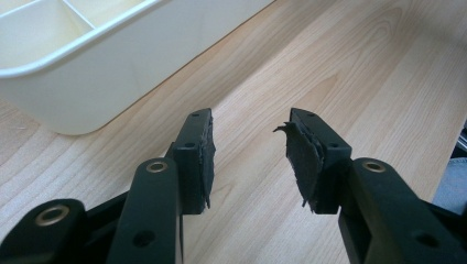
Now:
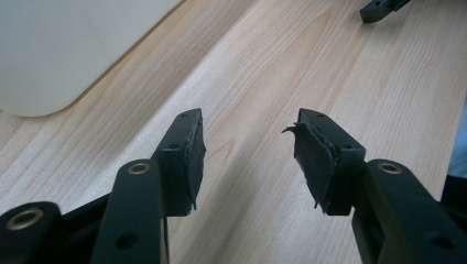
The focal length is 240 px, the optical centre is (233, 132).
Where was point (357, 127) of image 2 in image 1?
hidden
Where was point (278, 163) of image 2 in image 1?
[268, 208]
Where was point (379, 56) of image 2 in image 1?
[372, 123]
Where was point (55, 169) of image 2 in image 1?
[78, 184]
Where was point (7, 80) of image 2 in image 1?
[61, 111]
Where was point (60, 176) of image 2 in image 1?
[81, 190]
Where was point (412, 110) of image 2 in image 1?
hidden
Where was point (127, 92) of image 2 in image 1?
[149, 123]
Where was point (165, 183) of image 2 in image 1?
on the gripper
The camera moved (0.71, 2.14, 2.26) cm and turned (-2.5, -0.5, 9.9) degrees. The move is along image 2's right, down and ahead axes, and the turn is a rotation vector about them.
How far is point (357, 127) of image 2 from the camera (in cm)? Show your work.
Same point in image 1: hidden, so can't triangulate
Depth ~ 15.7 cm
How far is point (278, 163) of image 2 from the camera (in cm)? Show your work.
Same point in image 1: (268, 208)
Lens distortion: small
Corrected for the turn = (268, 208) rotated by (2.5, 0.5, -9.9) degrees = (281, 190)
Shift in y = 190 - 163 = 27 px
Pixels from centre = 190 - 132 = 58 px
Depth = (focal length * move down - pixels from centre * move ahead) / shift = (240 * 2.14 - 58 * 2.26) / 27 = (513.6 - 131.08) / 27 = 382.52 / 27 = 14.2 cm
